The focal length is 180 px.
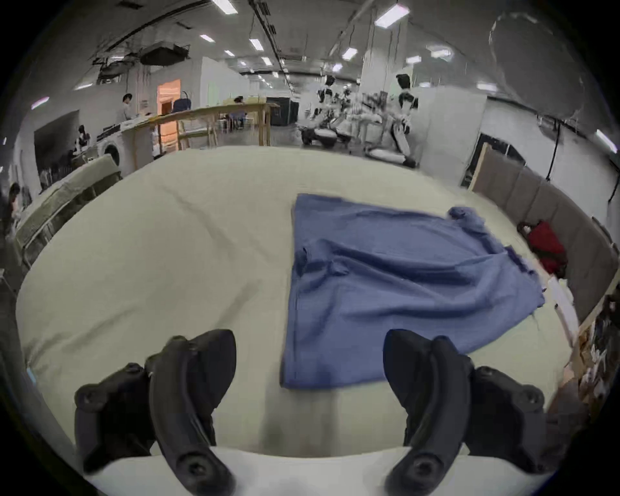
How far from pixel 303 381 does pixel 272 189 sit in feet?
1.21

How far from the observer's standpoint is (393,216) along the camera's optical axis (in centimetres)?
33.7

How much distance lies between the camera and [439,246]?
281 millimetres

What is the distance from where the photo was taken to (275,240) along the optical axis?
0.25m

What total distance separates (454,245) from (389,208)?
0.16m

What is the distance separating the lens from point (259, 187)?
1.302ft

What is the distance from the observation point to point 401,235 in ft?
0.95

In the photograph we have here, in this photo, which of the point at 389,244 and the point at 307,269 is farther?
the point at 389,244

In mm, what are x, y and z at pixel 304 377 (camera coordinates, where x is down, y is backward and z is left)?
(99, -119, 5)

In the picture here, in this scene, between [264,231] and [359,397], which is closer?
[359,397]

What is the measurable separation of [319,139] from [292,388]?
371.3 centimetres

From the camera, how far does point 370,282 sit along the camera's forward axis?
0.666 feet

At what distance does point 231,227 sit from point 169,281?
0.405 ft

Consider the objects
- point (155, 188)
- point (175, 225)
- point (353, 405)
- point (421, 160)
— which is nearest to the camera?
point (353, 405)

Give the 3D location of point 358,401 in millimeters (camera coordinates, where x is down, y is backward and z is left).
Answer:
(119, -107, -38)

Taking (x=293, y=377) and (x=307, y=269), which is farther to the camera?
(x=307, y=269)

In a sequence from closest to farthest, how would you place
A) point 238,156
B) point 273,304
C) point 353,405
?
1. point 353,405
2. point 273,304
3. point 238,156

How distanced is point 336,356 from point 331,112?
3.91 m

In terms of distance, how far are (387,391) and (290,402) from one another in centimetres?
7.9

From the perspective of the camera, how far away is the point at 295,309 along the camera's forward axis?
0.17m

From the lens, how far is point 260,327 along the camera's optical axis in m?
0.15

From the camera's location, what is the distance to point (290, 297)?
0.18 meters

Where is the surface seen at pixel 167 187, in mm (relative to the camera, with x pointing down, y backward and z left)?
(-164, -379, 383)
